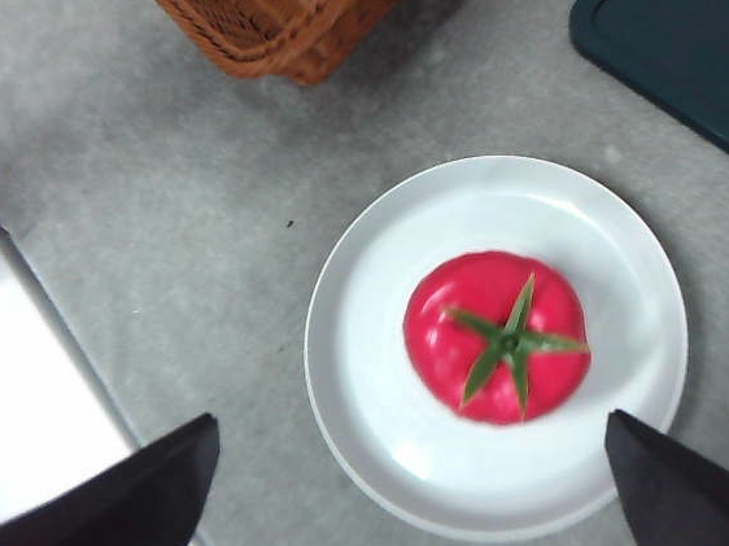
<question>Avoiding the brown wicker basket near column 293, row 29: gripper up or down in frame?</question>
<answer>Down.</answer>
<question>Moving the white plate near column 461, row 479 toward the tomato near column 496, row 337: up or down, as seen in the picture?</question>
<answer>Up.</answer>
<question>Is the robot hand farther right than the tomato near column 496, row 337?</question>
<answer>No.</answer>
<question>Left or right: which way does the tomato near column 496, row 337 travel to reach the brown wicker basket near column 293, row 29 in this shot?</question>
<answer>Left.</answer>
<question>On which side of the gripper's jaws does the white plate near column 461, row 479 appear in the photo, left or right?</question>
<answer>Right.</answer>
<question>If the gripper moves 3.9 inches straight forward, do its fingertips undershoot the position level with the white plate near column 461, row 479?</question>
<answer>Yes.</answer>
